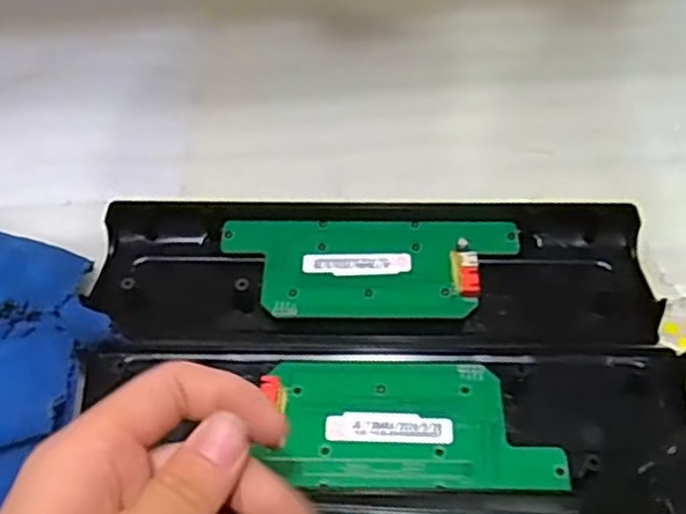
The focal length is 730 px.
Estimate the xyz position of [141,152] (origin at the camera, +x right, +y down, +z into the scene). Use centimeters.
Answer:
(-10.9, -5.7, 39.8)

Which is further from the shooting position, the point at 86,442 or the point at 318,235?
the point at 318,235

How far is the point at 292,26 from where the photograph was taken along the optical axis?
471mm

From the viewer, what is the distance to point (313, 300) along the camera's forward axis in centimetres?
32.6

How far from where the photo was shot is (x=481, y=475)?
0.276 meters

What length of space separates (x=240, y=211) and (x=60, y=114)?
0.466 ft

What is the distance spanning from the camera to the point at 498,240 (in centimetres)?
34.3

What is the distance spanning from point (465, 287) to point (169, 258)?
14.0cm

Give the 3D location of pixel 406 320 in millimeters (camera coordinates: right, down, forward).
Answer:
(28, 28, 323)

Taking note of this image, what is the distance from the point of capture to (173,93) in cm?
42.4

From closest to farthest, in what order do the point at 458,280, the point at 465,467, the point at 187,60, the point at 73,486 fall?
the point at 73,486
the point at 465,467
the point at 458,280
the point at 187,60

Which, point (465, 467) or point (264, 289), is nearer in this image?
point (465, 467)

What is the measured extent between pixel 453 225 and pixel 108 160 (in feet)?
0.620

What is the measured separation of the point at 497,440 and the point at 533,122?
0.666 ft

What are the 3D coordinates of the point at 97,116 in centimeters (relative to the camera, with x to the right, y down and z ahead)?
(-13.9, -8.0, 41.5)

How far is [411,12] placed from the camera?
483mm

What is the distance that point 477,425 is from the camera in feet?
0.942

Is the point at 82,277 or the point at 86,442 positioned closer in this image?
the point at 86,442

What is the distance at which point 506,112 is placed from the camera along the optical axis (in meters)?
0.421

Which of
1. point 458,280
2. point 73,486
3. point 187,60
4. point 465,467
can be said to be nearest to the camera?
point 73,486

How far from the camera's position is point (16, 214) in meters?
0.367

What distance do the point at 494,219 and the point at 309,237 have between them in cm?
8.8

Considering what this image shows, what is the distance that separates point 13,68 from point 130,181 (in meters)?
0.129
